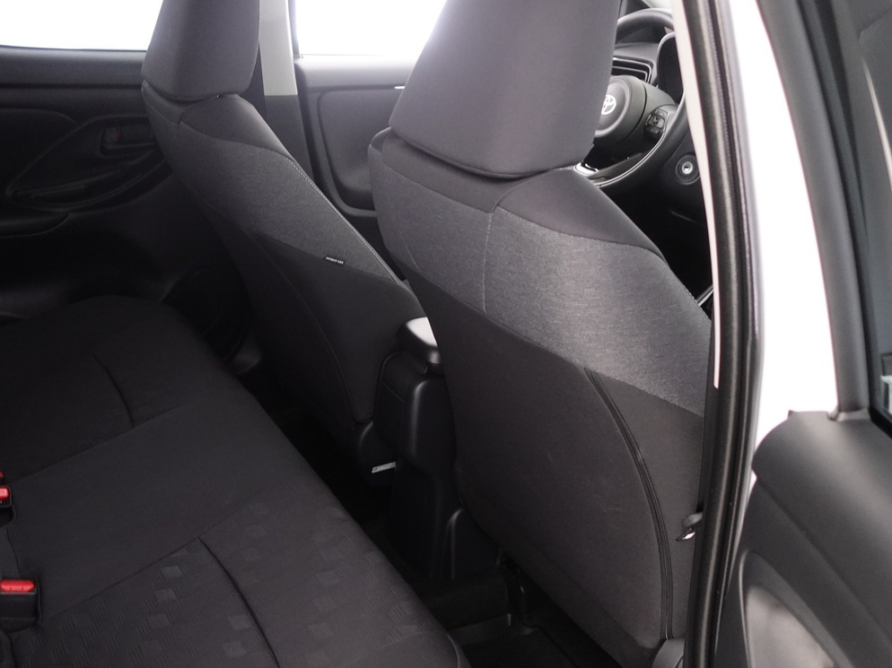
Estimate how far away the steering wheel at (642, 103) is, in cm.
191.4
